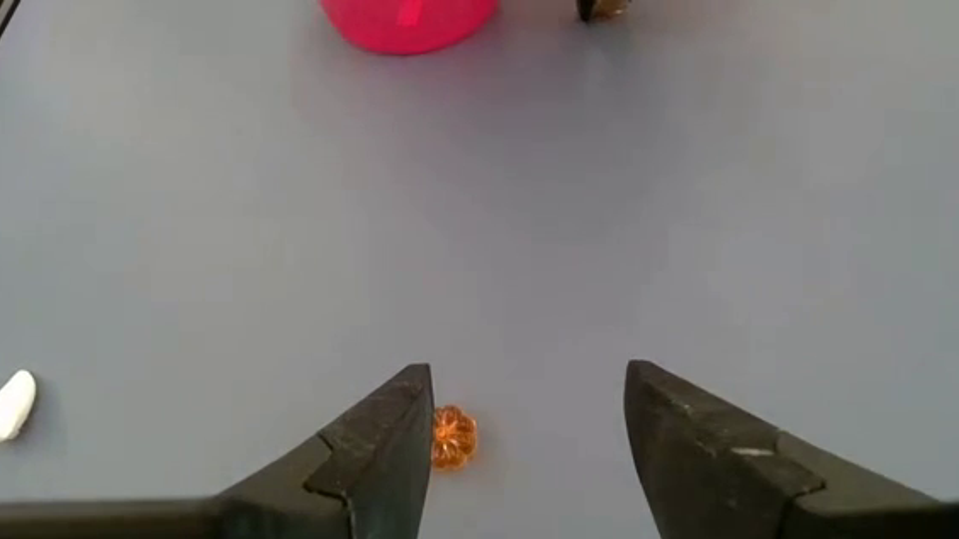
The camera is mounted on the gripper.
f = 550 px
Teleop check — nudging the hand 500 millimetres forward, would it still be short of the pink bowl at pixel (392, 26)?
Options: Yes | No
No

Would moving the gripper 30 millimetres in its pointing direction leave it still before the orange bead at pixel (452, 424)?
Options: No | Yes
Yes

Where's the pink bowl at pixel (392, 26) relative to the claw, left or right?
Options: right | left
left

side-to-side offset of the orange bead at pixel (452, 424) from fingertips
(Unit: mm)
17 millimetres left

Using the camera on the wrist, should the hand be nudged up or down to point right at the orange bead at pixel (452, 424)?
Options: down | up
down

